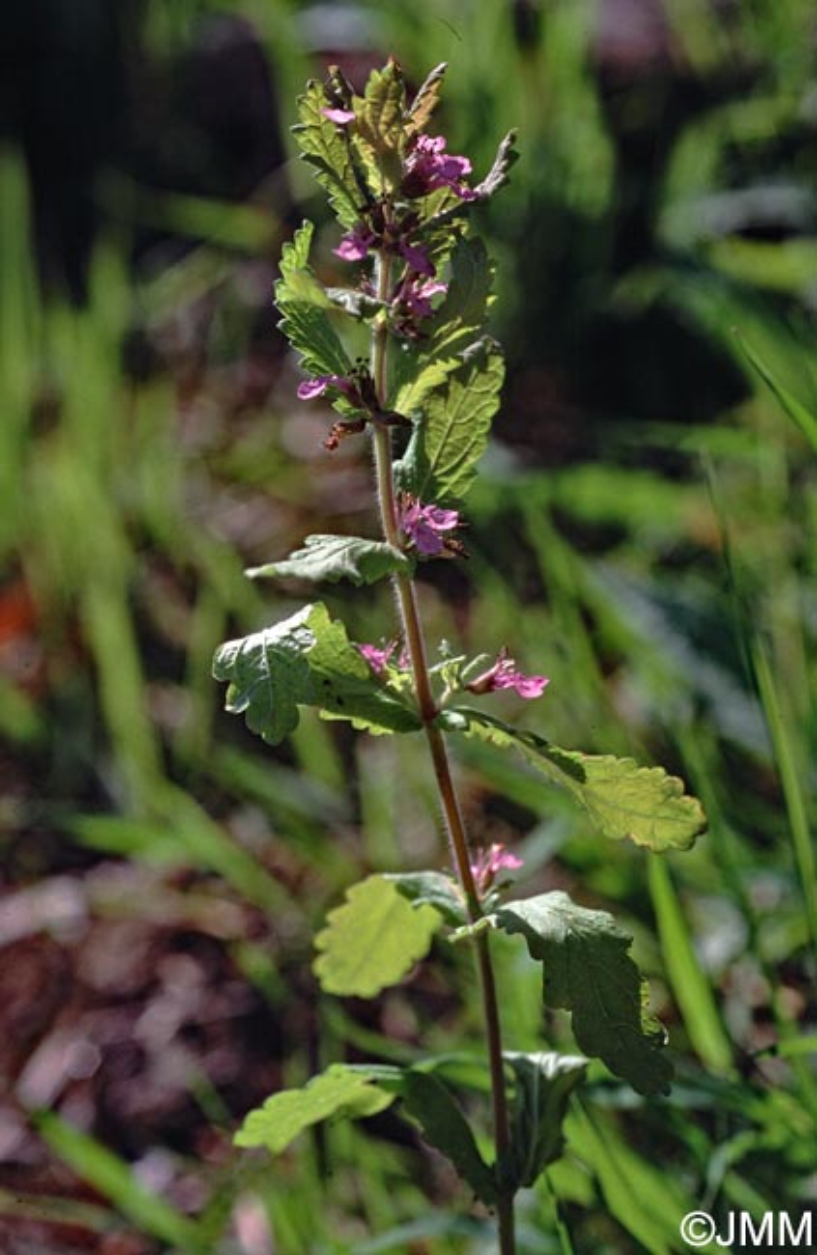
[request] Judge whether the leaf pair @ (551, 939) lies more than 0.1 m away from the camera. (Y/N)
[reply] Y
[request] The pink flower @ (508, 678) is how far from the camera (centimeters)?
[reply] 36 cm.
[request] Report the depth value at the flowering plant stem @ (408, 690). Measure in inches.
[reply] Close to 15 in.
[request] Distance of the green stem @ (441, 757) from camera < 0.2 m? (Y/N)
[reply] N
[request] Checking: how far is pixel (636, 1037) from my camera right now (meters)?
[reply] Roughly 0.35 m.
